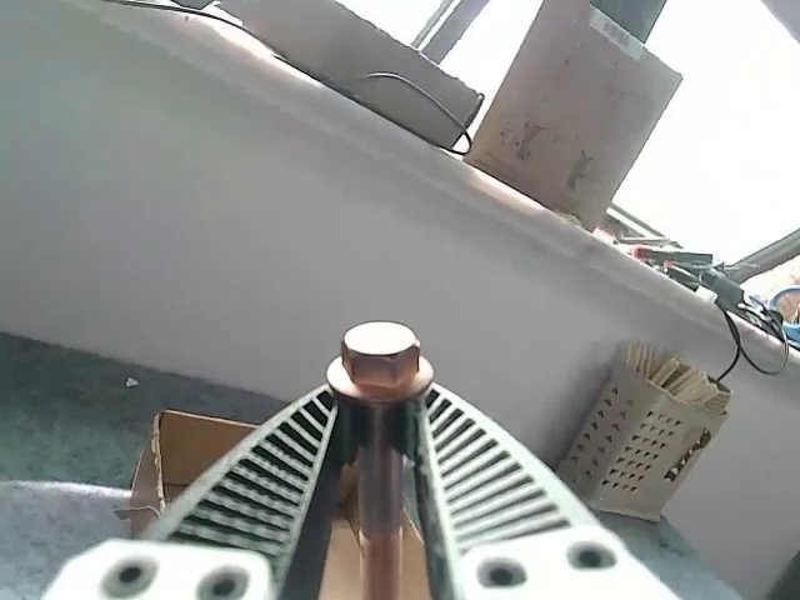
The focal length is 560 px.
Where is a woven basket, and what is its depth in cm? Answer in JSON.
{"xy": [644, 431], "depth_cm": 61.9}
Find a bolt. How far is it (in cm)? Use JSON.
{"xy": [378, 376], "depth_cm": 11.8}
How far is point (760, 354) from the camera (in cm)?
70.4
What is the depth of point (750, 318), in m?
0.715
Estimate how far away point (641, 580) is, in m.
0.069
